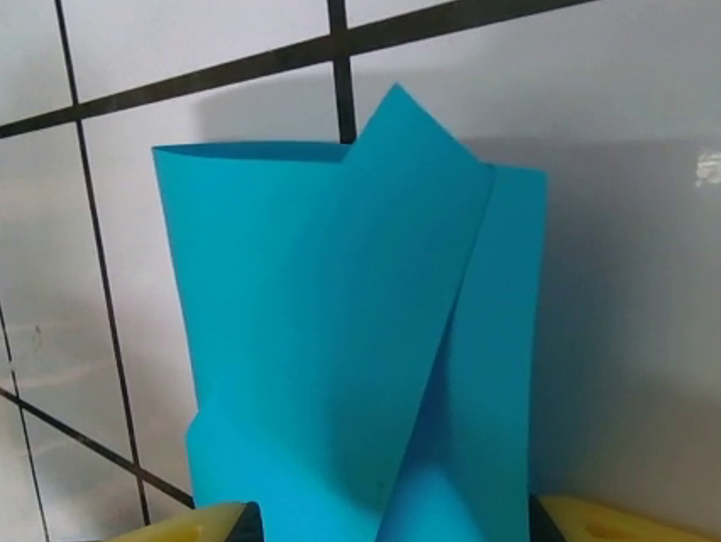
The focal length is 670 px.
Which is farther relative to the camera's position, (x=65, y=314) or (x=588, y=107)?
(x=65, y=314)

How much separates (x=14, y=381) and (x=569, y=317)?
24.4 centimetres

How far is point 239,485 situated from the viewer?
0.435 feet

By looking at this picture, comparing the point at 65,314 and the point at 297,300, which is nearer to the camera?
the point at 297,300

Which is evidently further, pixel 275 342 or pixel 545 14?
pixel 275 342

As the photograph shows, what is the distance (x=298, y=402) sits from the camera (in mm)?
109

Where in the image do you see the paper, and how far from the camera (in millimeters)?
(346,365), 98 millimeters

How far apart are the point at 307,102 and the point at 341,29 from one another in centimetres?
1.4

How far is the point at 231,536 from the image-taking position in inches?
3.18

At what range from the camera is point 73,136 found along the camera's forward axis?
7.03 inches

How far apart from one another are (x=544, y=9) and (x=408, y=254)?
0.034 meters

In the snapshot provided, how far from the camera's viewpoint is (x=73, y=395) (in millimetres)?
216

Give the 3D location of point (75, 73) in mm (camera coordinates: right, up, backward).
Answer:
(-72, 50, -170)

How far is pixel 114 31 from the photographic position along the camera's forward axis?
0.498ft

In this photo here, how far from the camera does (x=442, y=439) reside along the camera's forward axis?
0.289 ft

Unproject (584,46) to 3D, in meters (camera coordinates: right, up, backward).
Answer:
(0.026, 0.026, -0.076)

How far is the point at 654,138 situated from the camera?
72 mm
